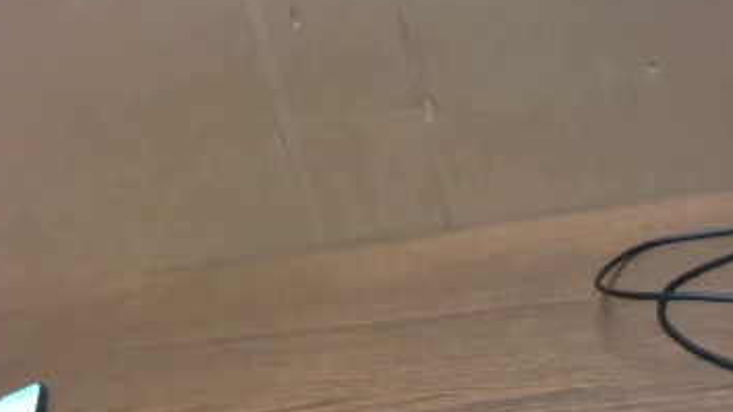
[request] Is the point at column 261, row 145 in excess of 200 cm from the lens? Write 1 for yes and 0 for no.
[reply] 0
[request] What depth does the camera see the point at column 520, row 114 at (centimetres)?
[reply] 60.1
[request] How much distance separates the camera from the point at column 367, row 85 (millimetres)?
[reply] 635
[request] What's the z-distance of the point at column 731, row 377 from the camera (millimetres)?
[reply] 360
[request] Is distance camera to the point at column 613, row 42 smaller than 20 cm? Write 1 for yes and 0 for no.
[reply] 0
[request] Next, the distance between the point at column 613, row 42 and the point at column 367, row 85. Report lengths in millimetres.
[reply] 216
